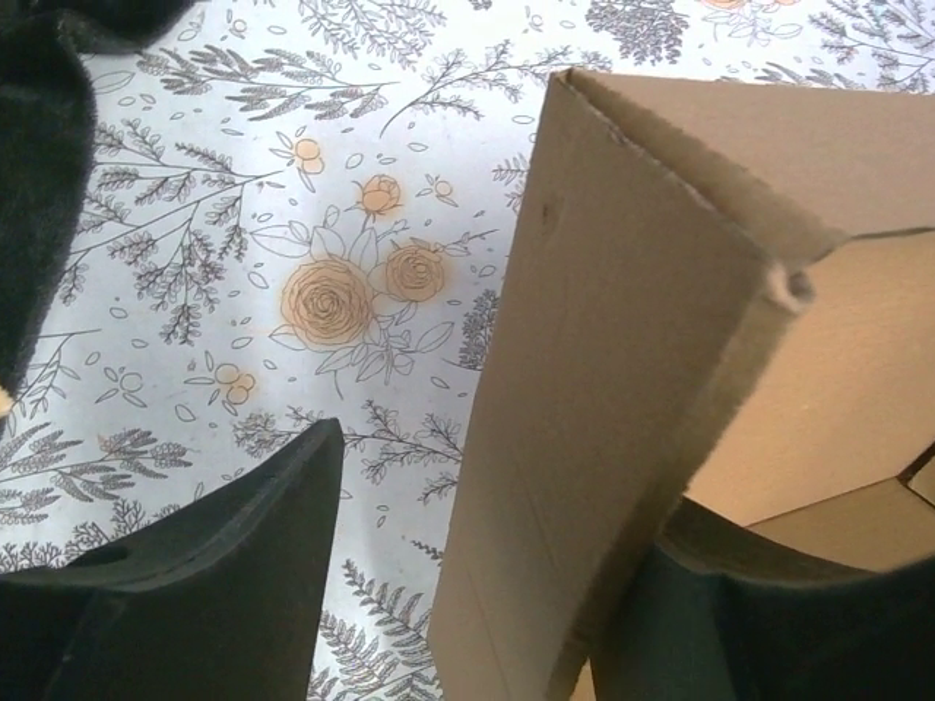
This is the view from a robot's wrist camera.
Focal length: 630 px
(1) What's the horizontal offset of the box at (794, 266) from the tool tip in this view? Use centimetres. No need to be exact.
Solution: Right: 3 centimetres.
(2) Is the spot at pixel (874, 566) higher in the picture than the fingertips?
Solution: No.
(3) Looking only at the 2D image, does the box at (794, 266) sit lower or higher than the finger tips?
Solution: Higher.
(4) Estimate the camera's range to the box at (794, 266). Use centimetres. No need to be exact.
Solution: 6 centimetres.
